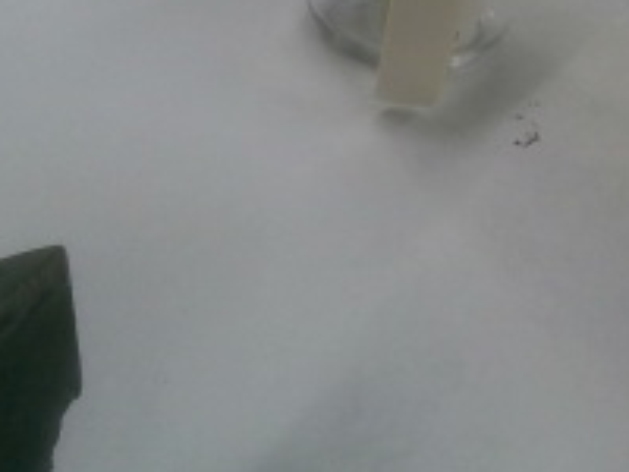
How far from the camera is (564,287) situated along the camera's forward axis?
0.20 meters

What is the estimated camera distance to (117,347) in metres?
0.17

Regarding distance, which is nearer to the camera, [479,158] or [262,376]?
[262,376]

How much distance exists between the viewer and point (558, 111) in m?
0.26

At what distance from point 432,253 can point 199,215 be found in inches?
2.79

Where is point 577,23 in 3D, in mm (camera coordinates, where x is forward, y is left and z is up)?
(309, -119, 96)

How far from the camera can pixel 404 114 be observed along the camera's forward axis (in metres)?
0.25

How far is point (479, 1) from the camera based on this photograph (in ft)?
0.85

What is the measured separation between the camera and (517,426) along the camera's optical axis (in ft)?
0.55

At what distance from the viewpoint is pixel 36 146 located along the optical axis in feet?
0.73

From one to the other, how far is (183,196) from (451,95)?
11.3 centimetres

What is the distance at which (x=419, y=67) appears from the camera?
0.722ft

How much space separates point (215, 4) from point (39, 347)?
242 millimetres

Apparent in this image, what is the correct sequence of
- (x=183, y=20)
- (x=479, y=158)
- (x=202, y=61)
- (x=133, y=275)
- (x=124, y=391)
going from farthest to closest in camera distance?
1. (x=183, y=20)
2. (x=202, y=61)
3. (x=479, y=158)
4. (x=133, y=275)
5. (x=124, y=391)

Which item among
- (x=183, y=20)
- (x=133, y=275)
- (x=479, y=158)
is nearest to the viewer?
(x=133, y=275)

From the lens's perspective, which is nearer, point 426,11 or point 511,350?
point 511,350

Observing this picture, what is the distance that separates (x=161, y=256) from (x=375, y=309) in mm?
62

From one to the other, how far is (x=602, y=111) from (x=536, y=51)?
44 mm

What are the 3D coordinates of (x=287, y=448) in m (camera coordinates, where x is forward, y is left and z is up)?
(0.158, 0.006, -0.049)

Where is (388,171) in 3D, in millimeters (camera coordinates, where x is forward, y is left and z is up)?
(228, -24, 21)

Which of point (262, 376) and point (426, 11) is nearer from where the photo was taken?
point (262, 376)

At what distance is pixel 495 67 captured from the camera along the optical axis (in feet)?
0.91

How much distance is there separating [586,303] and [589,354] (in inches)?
0.69
